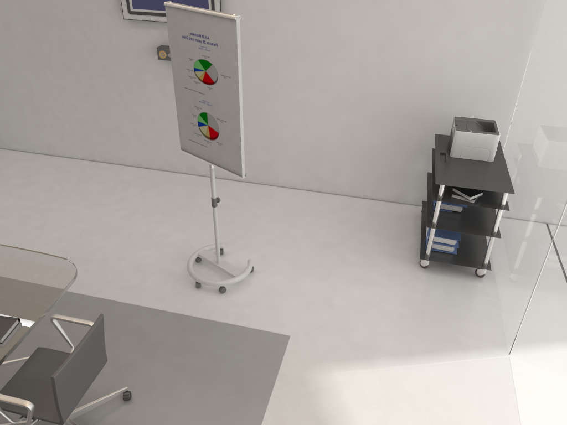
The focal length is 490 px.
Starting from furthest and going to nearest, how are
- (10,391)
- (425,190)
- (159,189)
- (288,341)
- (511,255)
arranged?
1. (159,189)
2. (425,190)
3. (511,255)
4. (288,341)
5. (10,391)

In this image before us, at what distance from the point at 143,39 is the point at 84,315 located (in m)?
2.78

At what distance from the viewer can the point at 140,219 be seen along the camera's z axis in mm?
4805

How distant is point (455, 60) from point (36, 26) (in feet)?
13.8

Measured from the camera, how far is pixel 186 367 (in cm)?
330

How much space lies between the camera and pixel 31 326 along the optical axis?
8.59ft

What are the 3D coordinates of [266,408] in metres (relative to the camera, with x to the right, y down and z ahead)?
(-0.11, 1.21, 3.04)

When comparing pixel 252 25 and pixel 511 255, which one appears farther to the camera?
pixel 252 25

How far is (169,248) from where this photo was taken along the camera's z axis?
14.5 ft

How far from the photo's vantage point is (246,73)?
15.8 feet

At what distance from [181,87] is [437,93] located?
2353mm

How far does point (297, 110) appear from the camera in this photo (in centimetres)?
488

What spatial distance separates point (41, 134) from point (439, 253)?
4706mm

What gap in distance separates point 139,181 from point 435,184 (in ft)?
10.7

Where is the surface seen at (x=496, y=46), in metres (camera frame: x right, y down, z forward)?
(1.79, -1.40, 4.14)

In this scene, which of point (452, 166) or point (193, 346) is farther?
point (452, 166)

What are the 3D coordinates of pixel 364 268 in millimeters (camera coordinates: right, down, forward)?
(691, 478, 4214)

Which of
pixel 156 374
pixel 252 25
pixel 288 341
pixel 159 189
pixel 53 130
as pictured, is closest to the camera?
pixel 156 374

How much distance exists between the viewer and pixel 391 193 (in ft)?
16.7

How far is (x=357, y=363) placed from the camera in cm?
334

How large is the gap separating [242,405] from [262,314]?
808 millimetres

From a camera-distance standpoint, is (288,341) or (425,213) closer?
(288,341)

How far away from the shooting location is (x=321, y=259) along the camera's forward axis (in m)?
4.31
